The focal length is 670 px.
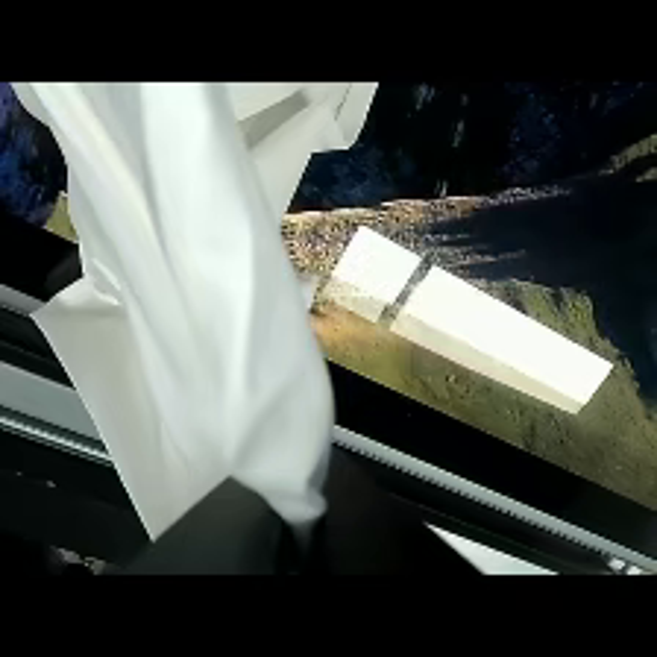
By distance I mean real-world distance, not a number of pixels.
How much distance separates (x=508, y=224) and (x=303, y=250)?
0.143 m

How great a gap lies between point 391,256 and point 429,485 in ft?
0.654

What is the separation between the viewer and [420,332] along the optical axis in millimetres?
473

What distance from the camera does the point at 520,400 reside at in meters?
0.522

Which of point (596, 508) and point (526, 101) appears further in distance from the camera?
point (596, 508)

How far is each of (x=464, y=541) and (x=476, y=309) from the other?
8.41 inches

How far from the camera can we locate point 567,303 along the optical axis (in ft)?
1.612

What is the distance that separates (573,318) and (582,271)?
0.037 meters

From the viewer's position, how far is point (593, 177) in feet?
1.477

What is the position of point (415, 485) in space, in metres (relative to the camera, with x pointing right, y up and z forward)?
(0.103, -0.096, 0.535)

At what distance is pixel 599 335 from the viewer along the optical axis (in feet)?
1.678

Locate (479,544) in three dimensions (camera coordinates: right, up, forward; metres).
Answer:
(0.167, -0.154, 0.579)

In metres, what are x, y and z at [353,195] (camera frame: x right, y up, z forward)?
(0.042, 0.106, 0.417)

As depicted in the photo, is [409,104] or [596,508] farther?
[596,508]

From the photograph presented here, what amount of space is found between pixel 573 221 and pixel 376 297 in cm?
14.6

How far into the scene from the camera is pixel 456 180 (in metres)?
0.428

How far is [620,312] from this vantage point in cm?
50.6

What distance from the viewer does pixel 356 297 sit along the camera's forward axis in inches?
17.67

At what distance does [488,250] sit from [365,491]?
1.118 ft

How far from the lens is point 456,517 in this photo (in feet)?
1.841
